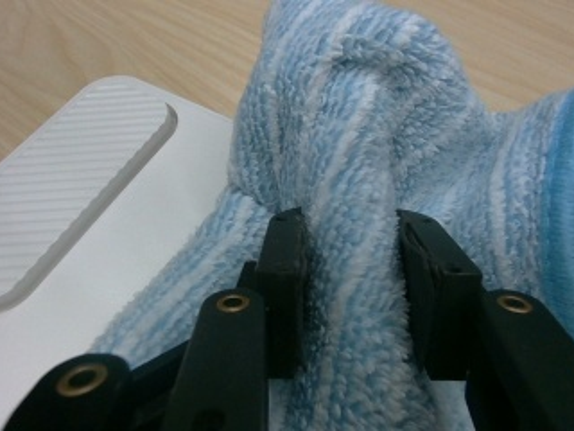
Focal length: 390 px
**What's the straight distance from the spot at (510, 167) over to the blue striped cloth at (438, 115)? A rough figure will do.**
Straight-line distance, the spot at (510, 167) to the blue striped cloth at (438, 115): 20 millimetres.

**What's the straight distance from the spot at (70, 221) over to the spot at (58, 246)? A rough figure will do.**
Straight-line distance, the spot at (70, 221) to the spot at (58, 246): 10 millimetres.

**What's the straight distance from the spot at (126, 79) over to the spot at (18, 87)? A rough figure will do.**
Straight-line distance, the spot at (126, 79) to the spot at (18, 87): 50 millimetres.

**What's the straight distance from the spot at (492, 329) over to the spot at (386, 223)? A rough figure will do.**
Straight-line distance, the spot at (492, 329) to the spot at (386, 223): 30 millimetres.

